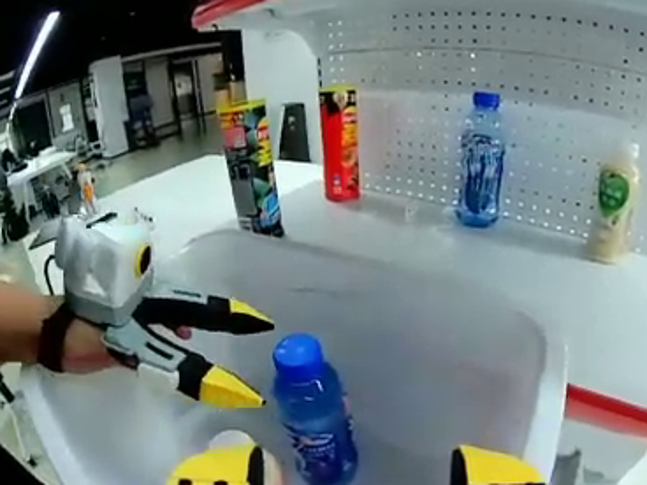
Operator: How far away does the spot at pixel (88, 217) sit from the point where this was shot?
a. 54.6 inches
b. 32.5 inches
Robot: a
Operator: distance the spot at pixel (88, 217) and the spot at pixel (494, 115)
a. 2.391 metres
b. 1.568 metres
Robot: b
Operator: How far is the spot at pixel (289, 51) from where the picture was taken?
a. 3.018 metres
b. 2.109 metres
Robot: a
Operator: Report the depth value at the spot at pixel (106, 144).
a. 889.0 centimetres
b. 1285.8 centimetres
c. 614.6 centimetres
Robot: c
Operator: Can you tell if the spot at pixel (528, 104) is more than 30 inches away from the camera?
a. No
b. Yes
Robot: a
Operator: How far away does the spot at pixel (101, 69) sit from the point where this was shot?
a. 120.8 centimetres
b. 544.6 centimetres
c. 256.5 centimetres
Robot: b
